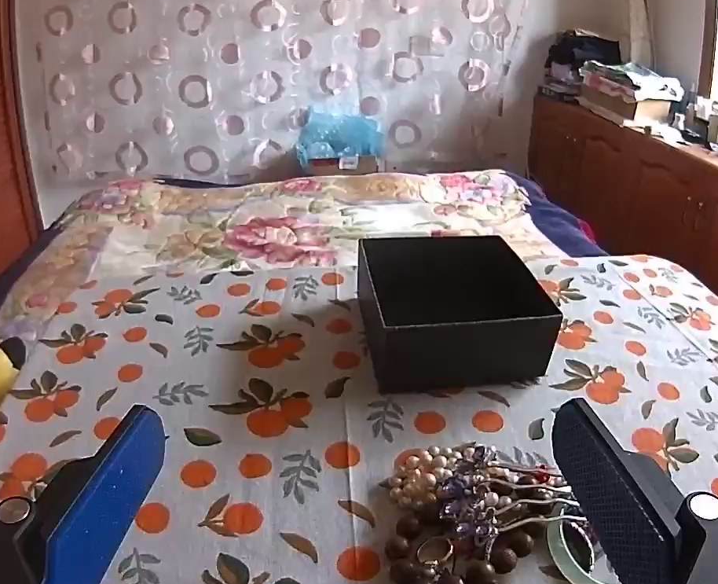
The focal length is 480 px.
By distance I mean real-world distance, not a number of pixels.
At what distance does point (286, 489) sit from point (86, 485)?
0.655ft

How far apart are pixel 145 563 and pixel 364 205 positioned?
1.245 meters

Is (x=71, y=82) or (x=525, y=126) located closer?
(x=71, y=82)

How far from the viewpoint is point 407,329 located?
297 millimetres

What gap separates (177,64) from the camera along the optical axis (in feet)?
5.981

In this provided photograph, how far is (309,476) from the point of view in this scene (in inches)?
10.50

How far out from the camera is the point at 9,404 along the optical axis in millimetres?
285

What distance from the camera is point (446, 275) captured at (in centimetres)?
41.6

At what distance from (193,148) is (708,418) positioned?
2.151 metres

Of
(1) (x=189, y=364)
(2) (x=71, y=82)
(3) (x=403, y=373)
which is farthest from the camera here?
(2) (x=71, y=82)

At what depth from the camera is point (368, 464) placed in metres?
0.275

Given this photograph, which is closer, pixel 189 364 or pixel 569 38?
pixel 189 364

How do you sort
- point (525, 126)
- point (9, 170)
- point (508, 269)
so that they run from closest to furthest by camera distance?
point (508, 269) → point (9, 170) → point (525, 126)

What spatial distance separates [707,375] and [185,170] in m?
2.153

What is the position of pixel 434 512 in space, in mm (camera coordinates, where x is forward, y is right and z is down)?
(234, 40, 117)

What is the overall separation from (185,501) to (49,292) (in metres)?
0.771

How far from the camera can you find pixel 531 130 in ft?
7.364

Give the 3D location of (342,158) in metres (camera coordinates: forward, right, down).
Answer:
(1.963, -0.071, -0.556)

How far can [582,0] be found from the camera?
6.317 ft

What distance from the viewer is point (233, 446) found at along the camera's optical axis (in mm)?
282

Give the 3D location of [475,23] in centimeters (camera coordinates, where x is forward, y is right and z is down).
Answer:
(192.5, 53.8, -122.7)

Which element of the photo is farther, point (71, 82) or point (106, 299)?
point (71, 82)

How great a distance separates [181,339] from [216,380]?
59 millimetres
